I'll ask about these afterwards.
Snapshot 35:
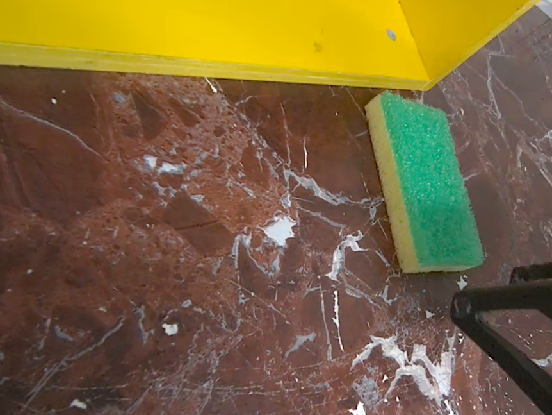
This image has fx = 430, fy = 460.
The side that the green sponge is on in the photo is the right.
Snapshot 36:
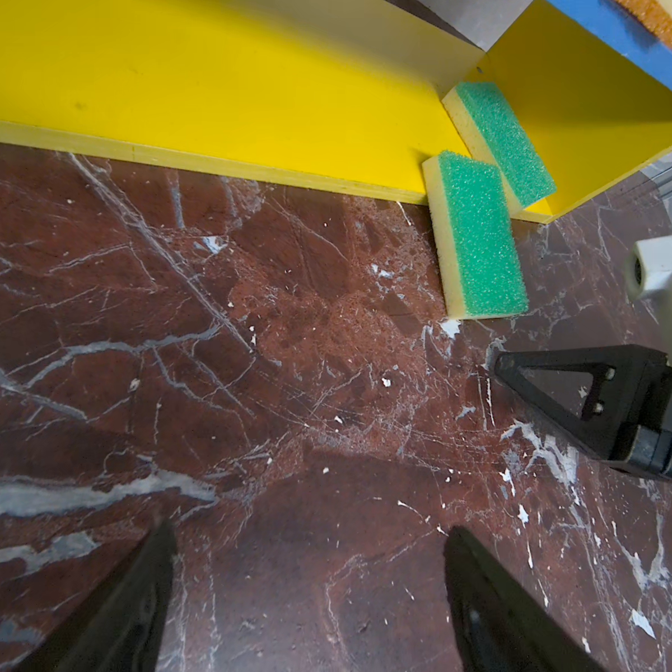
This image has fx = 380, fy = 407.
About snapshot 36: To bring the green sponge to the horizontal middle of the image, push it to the left.
